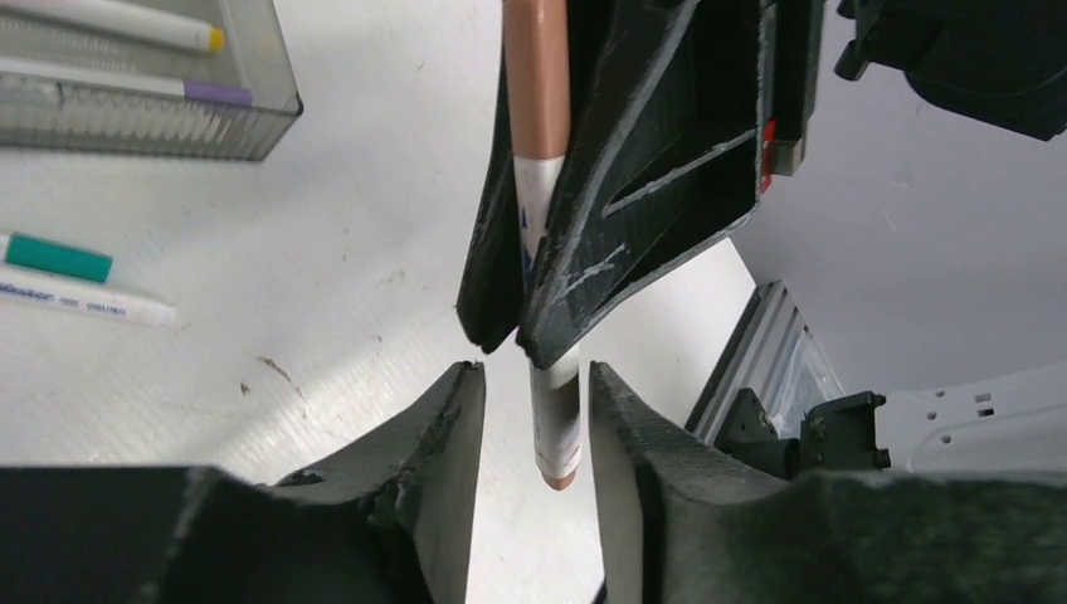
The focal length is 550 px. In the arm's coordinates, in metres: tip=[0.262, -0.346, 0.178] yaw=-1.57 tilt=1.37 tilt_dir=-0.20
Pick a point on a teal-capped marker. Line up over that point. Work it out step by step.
Teal-capped marker: pixel (32, 252)
Spot straight below the gripper: (301, 444)
Error right in the image ≈ -0.114 m
Error up in the image ≈ 0.056 m
Image right, in the arm's axes = (cos(yaw), sin(yaw)) = (cos(-1.57), sin(-1.57)) = (0.001, -1.000)
Image up, in the arm's axes = (-sin(yaw), cos(yaw)) = (1.000, 0.001)
Move = error right · image right + error up · image up = -0.114 · (0.001, -1.000) + 0.056 · (1.000, 0.001) = (0.056, 0.114) m
Target = tip + move = (0.262, -0.346) + (0.056, 0.114) = (0.318, -0.232) m
Length of the move = √(0.056² + 0.114²) = 0.127 m
Lined up already (within 0.02 m)? 0.127 ≥ 0.02, so no
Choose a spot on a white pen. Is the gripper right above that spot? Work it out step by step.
White pen: pixel (154, 24)
Spot straight below the gripper: (301, 444)
Error right in the image ≈ -0.106 m
Error up in the image ≈ 0.175 m
Image right, in the arm's axes = (cos(yaw), sin(yaw)) = (cos(-1.57), sin(-1.57)) = (0.001, -1.000)
Image up, in the arm's axes = (-sin(yaw), cos(yaw)) = (1.000, 0.001)
Move = error right · image right + error up · image up = -0.106 · (0.001, -1.000) + 0.175 · (1.000, 0.001) = (0.175, 0.106) m
Target = tip + move = (0.262, -0.346) + (0.175, 0.106) = (0.437, -0.240) m
Length of the move = √(0.175² + 0.106²) = 0.205 m
Lined up (within 0.02 m)? 0.205 ≥ 0.02, so no
